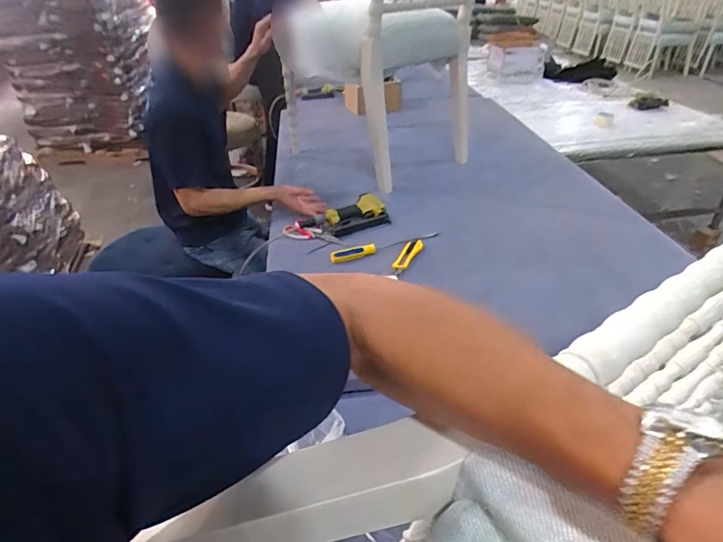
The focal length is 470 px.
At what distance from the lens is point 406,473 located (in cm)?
28.6

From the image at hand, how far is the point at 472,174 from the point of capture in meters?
1.517

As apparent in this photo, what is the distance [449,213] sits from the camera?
1305 millimetres

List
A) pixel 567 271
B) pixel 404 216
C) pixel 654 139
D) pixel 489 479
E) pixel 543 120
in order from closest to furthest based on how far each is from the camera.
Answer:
pixel 489 479 → pixel 567 271 → pixel 404 216 → pixel 654 139 → pixel 543 120

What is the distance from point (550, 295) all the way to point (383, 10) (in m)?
0.854

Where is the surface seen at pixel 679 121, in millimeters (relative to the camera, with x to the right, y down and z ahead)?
(1601, -753, 2344)

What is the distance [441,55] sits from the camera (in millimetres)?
1442

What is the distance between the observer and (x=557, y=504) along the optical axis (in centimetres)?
24.7

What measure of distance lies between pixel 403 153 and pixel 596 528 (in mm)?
1733

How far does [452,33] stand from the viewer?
1408mm

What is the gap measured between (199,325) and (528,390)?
169 millimetres

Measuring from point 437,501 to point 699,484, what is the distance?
15.2 centimetres

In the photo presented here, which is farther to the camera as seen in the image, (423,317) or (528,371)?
(423,317)

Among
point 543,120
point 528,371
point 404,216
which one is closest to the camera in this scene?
point 528,371

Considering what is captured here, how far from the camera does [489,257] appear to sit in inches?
47.79

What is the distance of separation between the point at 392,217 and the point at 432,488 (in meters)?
1.144

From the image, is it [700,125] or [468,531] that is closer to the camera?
[468,531]

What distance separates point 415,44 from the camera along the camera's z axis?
1386 mm

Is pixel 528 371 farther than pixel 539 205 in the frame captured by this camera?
No

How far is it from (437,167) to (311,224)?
59.4 centimetres

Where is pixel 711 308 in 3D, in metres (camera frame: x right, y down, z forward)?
(0.367, 0.039, 0.488)

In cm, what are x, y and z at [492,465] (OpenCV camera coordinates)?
(7.8, 11.6, 27.8)

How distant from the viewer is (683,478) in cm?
18.9
